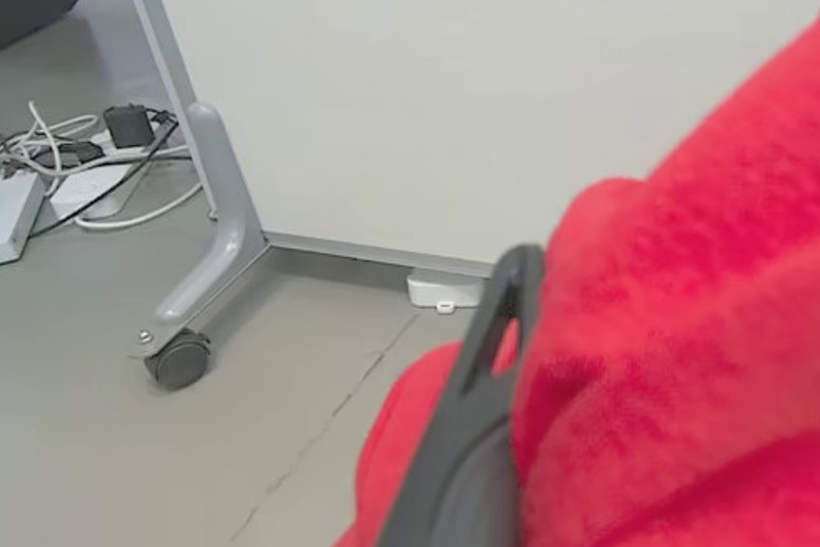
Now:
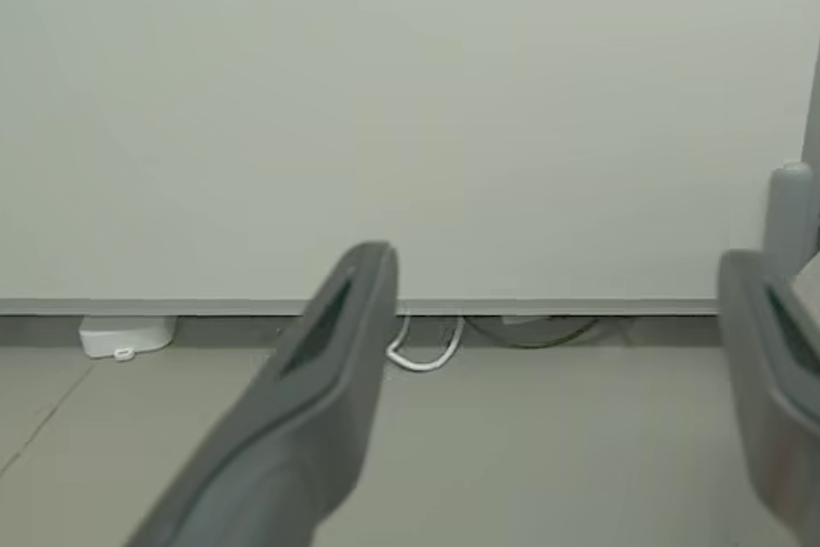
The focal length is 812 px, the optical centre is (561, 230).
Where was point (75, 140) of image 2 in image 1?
[422, 101]
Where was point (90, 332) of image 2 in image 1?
[417, 282]
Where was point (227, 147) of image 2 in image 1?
[568, 120]
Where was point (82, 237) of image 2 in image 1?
[419, 195]
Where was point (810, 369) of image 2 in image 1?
on the gripper
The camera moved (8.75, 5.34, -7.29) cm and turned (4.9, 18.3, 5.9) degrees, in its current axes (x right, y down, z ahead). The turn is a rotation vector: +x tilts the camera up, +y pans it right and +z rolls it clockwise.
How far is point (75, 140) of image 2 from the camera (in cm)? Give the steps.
Same point in image 1: (422, 101)
Lens distortion: small
Corrected for the turn = (422, 101) rotated by (-4.9, -18.3, -5.9) degrees = (121, 192)
Parallax in y = 192 − 140 = 52 px
Pixels from centre = 192 − 230 = -38 px
Depth = (focal length × move down − pixels from centre × move ahead) / parallax = (812 × 5.34 − (-38) × (-7.29)) / 52 = (4336.08 − 277.02) / 52 = 4059.06 / 52 = 78.1 cm
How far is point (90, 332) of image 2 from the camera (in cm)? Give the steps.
Same point in image 1: (417, 282)
Lens distortion: small
Corrected for the turn = (417, 282) rotated by (-4.9, -18.3, -5.9) degrees = (131, 394)
Parallax in y = 394 − 332 = 62 px
Pixels from centre = 394 − 230 = 164 px
Depth = (focal length × move down − pixels from centre × move ahead) / parallax = (812 × 5.34 − 164 × (-7.29)) / 62 = (4336.08 − (-1195.56)) / 62 = 5531.64 / 62 = 89.2 cm
